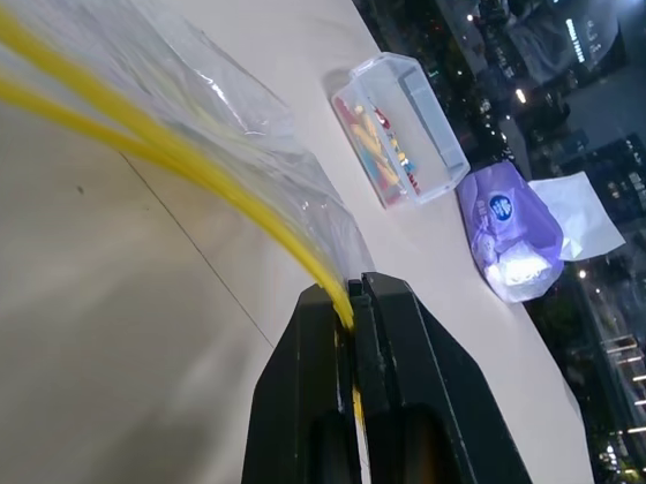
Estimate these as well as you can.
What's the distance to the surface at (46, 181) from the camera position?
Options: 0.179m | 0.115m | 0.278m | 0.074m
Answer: 0.115m
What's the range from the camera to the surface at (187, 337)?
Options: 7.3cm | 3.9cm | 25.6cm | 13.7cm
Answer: 13.7cm
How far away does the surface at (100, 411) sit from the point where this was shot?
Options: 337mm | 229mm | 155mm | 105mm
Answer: 105mm
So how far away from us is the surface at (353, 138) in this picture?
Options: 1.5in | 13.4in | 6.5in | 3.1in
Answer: 13.4in
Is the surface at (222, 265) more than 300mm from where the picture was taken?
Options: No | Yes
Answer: No
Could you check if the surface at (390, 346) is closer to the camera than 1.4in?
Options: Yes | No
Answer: No
